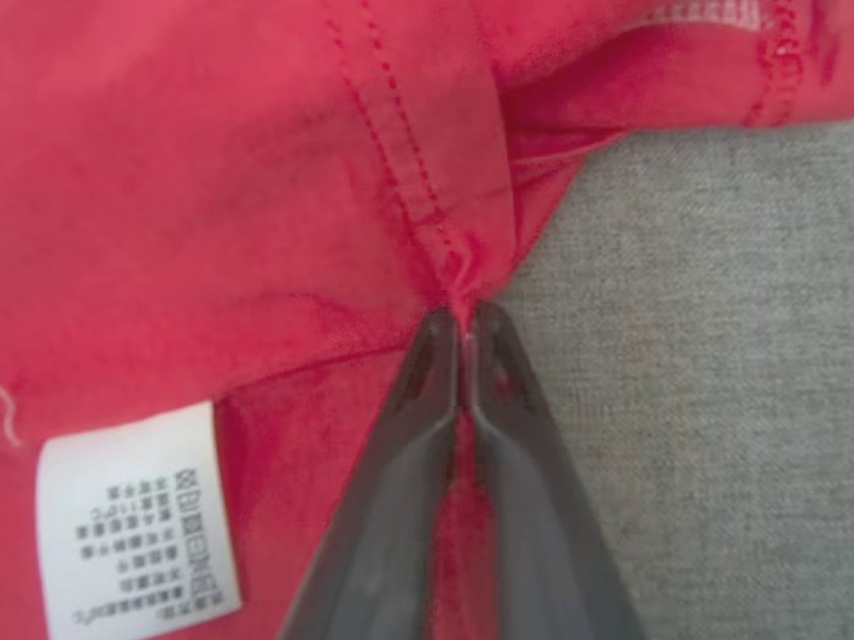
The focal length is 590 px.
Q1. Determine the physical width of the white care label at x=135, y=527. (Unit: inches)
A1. Looks like 1.2in.

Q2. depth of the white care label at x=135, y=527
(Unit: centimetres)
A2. Roughly 9.4cm from the viewpoint.

